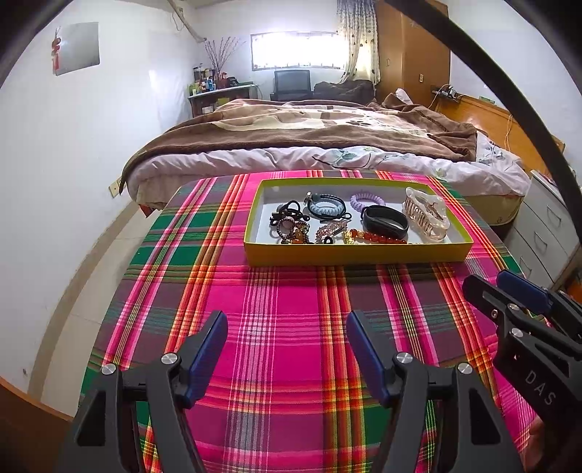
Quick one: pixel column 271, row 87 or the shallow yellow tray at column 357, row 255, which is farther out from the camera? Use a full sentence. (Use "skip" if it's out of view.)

Ranking the shallow yellow tray at column 357, row 255 and pixel column 271, row 87 by depth, the farther comes out as pixel column 271, row 87.

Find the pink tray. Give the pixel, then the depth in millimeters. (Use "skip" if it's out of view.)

skip

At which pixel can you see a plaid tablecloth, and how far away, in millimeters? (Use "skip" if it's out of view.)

column 291, row 291, 218 millimeters

